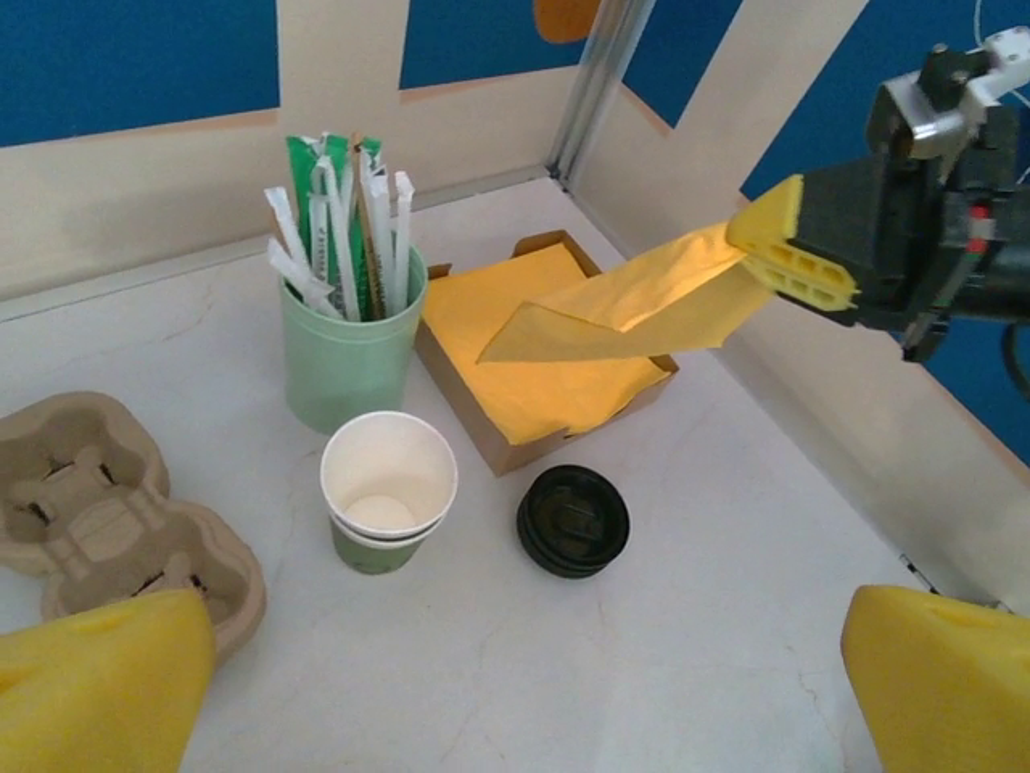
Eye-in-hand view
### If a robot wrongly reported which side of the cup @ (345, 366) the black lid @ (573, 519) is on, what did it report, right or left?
left

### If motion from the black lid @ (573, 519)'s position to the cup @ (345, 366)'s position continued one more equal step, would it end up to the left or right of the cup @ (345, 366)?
left

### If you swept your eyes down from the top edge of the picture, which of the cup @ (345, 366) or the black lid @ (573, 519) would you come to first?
the cup

